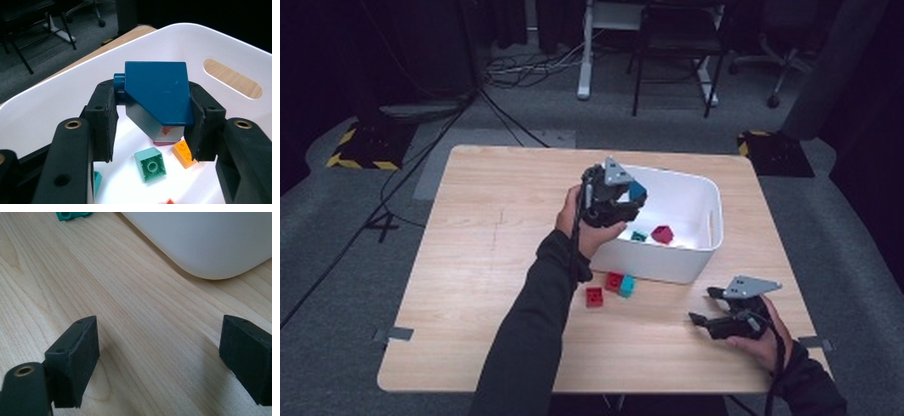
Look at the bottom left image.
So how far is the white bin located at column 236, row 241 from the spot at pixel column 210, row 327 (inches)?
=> about 2.0 inches
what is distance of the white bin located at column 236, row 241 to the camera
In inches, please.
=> about 3.9 inches
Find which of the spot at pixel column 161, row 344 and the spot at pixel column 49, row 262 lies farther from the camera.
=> the spot at pixel column 49, row 262
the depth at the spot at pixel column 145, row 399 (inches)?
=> about 3.7 inches
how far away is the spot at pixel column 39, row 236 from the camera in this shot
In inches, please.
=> about 6.3 inches
